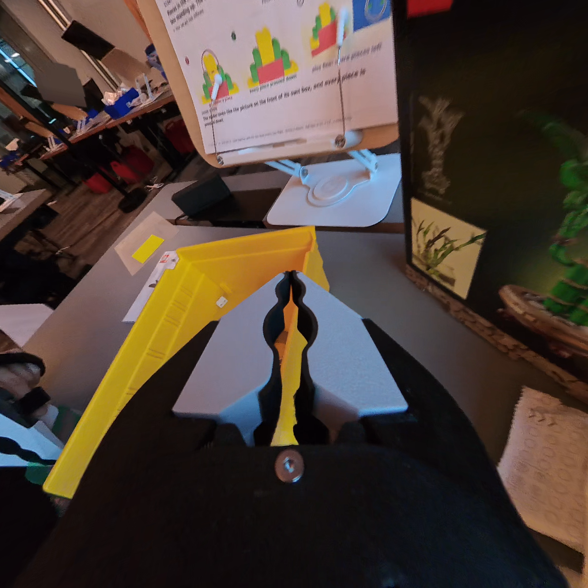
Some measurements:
| closer one (the spot at (579, 426), the spot at (149, 187)) | the spot at (579, 426) |
| the spot at (466, 74) z distance from camera | 0.116 metres |
| further back: the spot at (366, 237) or the spot at (335, 89) | the spot at (366, 237) |
| the spot at (496, 246) ↔ the spot at (366, 237) distance | 0.203 metres |
| the spot at (313, 250) range from camera | 0.252 metres |
